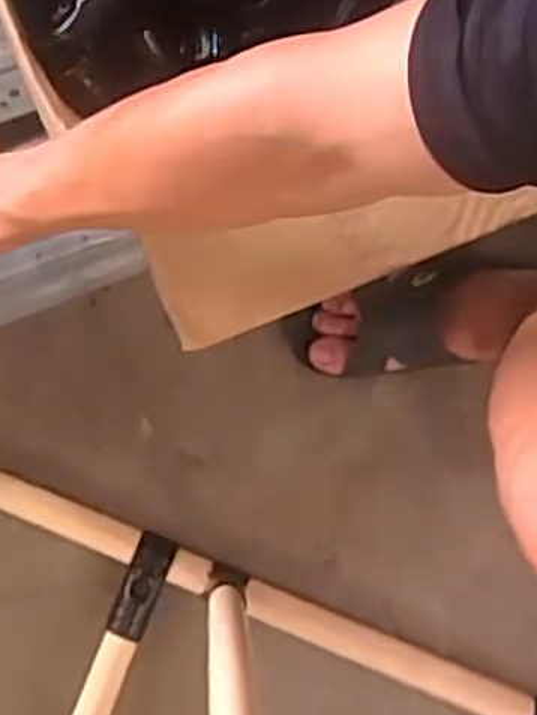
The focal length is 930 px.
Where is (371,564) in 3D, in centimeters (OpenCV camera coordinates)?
(8.4, 16.7, 84.5)

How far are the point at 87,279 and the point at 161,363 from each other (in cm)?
11.9

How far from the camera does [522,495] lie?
0.418 meters

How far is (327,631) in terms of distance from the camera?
0.832m

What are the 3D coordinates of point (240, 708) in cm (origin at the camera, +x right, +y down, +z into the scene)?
(-1.1, 11.8, 35.4)

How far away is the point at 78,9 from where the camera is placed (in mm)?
562

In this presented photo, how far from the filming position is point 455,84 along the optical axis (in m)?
0.309

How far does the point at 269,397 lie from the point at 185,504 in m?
0.117

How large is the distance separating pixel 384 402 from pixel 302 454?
0.285 ft

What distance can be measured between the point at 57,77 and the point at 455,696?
23.13 inches

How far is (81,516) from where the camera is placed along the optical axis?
818mm

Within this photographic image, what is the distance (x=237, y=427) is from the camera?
0.857 m

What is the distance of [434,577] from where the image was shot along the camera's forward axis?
0.843 m

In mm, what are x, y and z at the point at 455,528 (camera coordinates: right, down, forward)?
(156, 138, 849)

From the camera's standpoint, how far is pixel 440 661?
0.834 meters

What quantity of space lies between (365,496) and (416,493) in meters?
0.044

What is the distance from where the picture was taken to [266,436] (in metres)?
0.860
